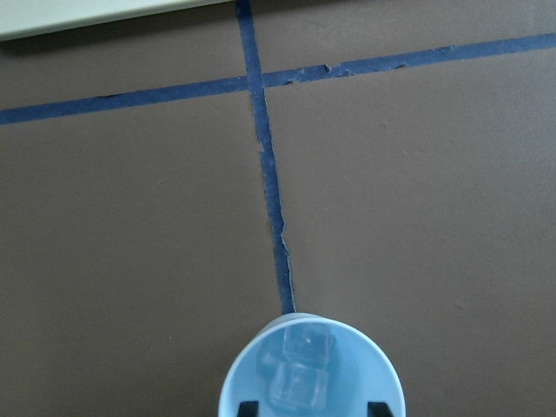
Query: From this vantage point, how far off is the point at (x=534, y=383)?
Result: It's about 9.8 inches away.
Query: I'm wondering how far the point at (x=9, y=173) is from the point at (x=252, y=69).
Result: 6.7 inches or so.
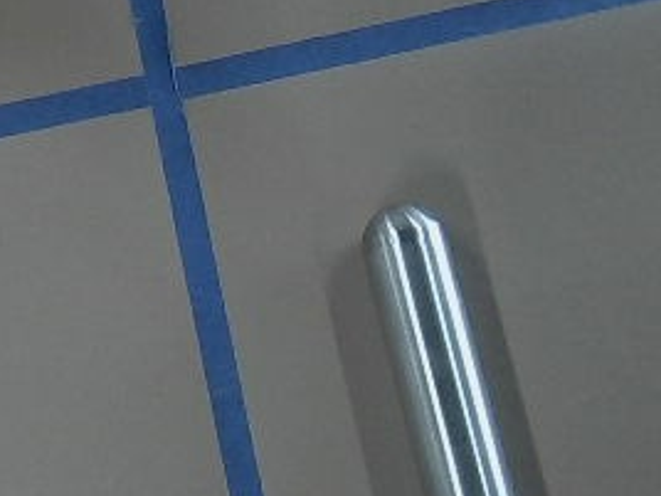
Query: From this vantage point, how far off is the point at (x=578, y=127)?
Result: It's about 14.0 inches away.
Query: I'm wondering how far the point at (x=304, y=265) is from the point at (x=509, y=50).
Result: 3.5 inches or so.
